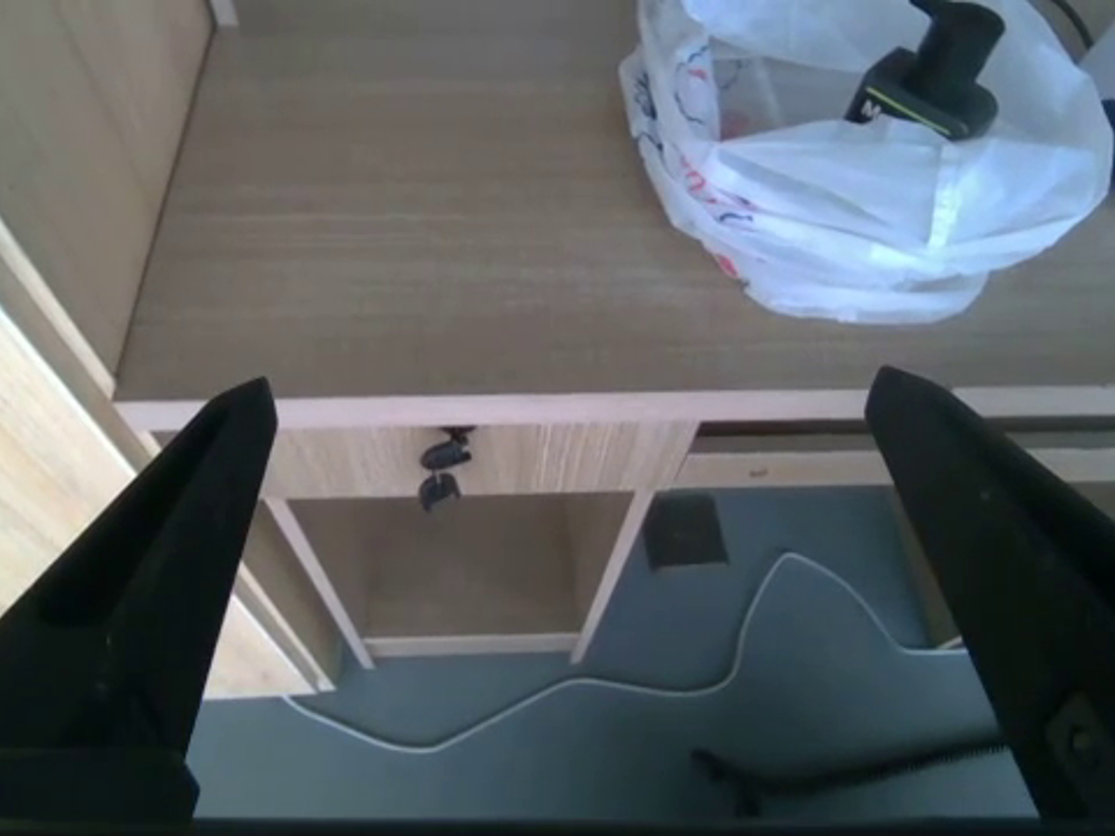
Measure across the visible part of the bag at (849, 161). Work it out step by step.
Real size ≈ 23.9 cm
Edge pixels: (644, 161), (1111, 161)
Apparent size = 1111 - 644 = 467 px
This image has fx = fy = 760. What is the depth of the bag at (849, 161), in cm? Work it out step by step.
Distance from the camera = focal length · real size / apparent size = 760 · 23.9 / 467 = 38.9 cm
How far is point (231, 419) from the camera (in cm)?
11.0
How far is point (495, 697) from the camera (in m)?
0.97
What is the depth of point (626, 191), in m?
0.46
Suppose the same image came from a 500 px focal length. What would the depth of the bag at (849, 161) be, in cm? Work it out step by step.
Distance from the camera = focal length · real size / apparent size = 500 · 23.9 / 467 = 25.6 cm
